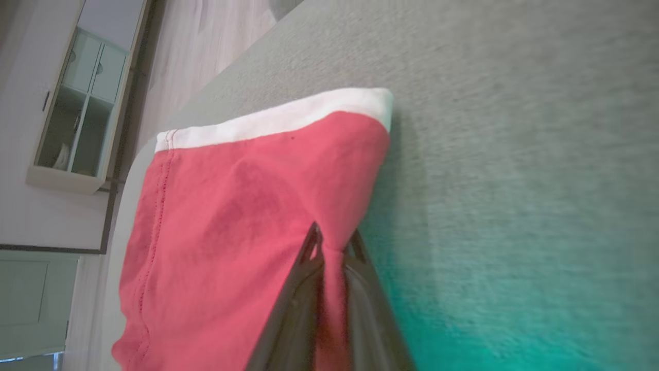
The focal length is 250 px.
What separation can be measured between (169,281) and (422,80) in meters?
0.156

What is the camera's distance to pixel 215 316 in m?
0.114

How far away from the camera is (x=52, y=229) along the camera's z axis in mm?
1603

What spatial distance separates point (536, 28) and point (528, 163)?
5.0 cm

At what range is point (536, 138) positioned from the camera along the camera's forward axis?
0.081 m

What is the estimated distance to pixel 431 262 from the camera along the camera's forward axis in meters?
0.095

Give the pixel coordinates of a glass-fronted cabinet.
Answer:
[82,108]

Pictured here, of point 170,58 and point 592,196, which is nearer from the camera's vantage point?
point 592,196

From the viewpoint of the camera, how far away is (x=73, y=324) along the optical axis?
2.080 m

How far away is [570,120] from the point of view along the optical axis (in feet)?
0.249

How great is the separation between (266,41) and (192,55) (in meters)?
1.587

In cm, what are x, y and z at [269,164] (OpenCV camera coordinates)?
(-2.7, -1.9, 11.2)

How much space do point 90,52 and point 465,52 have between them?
2461 millimetres

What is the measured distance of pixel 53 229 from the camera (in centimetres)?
160.7

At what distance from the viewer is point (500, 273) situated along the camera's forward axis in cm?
8.1

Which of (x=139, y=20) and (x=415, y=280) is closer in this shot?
(x=415, y=280)

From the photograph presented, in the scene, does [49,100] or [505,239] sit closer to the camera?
[505,239]

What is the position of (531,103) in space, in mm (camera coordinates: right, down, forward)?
(68, -35, 83)
